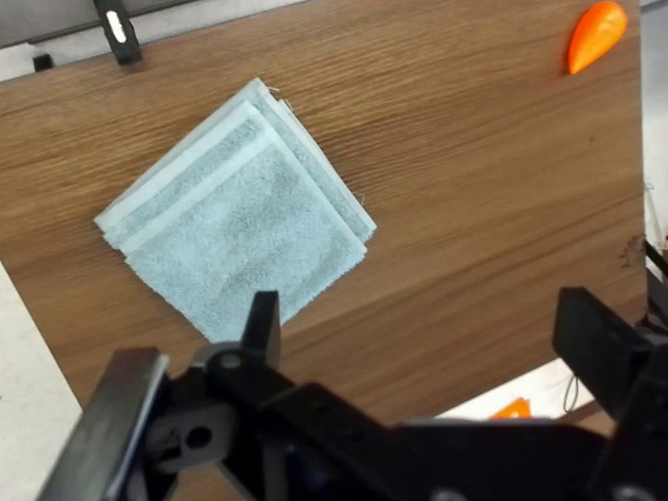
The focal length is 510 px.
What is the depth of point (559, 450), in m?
0.086
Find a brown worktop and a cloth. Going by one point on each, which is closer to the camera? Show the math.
Brown worktop: at (481, 175), depth ≈ 49.8 cm
Cloth: at (245, 216), depth ≈ 43.6 cm
Comparison: 43.6 < 49.8
Closer to the camera: cloth
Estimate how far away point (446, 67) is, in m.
0.453
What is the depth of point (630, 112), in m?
0.529
